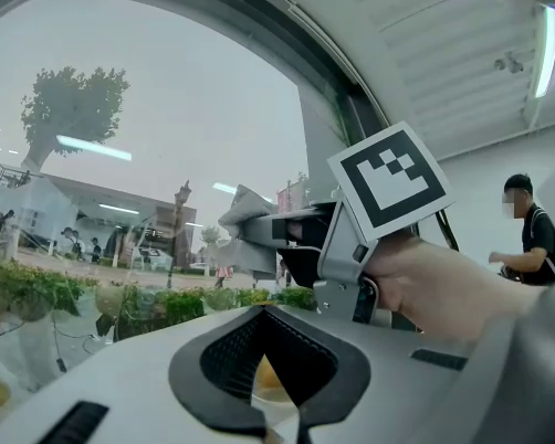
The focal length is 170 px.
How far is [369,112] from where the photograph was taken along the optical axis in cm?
98.7

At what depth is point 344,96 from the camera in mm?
1105

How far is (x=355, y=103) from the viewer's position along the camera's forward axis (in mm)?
1059

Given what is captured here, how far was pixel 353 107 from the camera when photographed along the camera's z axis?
3.468ft

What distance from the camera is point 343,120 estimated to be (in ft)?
3.54
